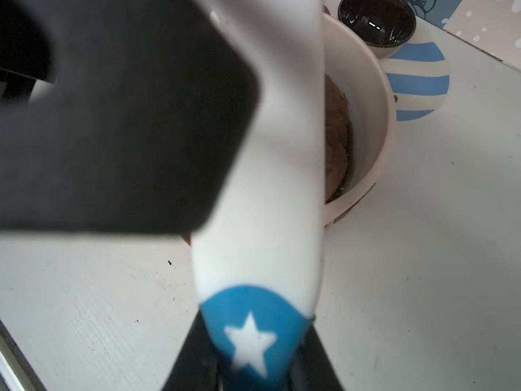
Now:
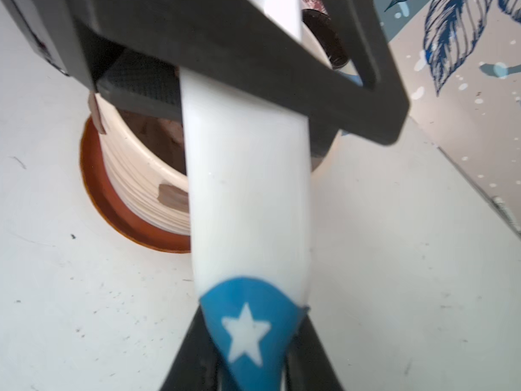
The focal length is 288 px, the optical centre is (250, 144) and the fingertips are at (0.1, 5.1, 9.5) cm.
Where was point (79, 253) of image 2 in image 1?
[176, 277]
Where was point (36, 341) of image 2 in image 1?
[153, 353]
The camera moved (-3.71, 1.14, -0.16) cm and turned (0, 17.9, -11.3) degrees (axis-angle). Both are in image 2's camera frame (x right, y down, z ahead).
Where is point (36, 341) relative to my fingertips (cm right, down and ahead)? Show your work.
Same point in image 1: (153, 353)
Lens distortion: small, but non-square pixels can throw off triangulation
Estimated depth ≈ 24.7 cm
Right of the camera ≈ -18.5 cm
Down from the camera ≈ 15.8 cm
Offset = (right, down, depth) − fingertips = (-18.5, 15.8, 24.7) − (0.1, 5.1, 9.5) = (-18.6, 10.7, 15.2) cm
If I closed now, would that point be between the fingertips? no
